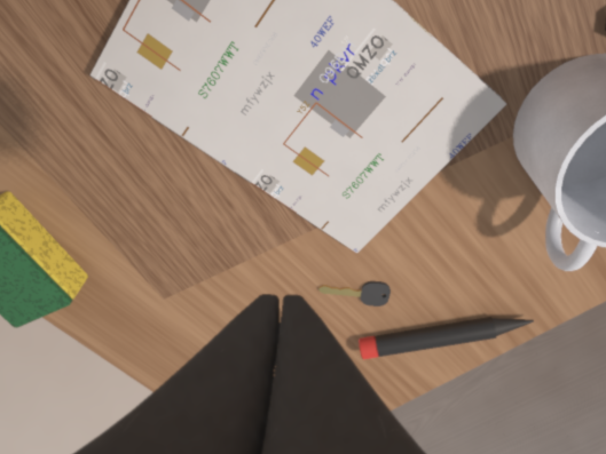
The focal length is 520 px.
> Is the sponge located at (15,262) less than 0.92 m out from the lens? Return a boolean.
True
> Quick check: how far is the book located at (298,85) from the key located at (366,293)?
0.177 m.
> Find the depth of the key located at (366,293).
0.415 m.
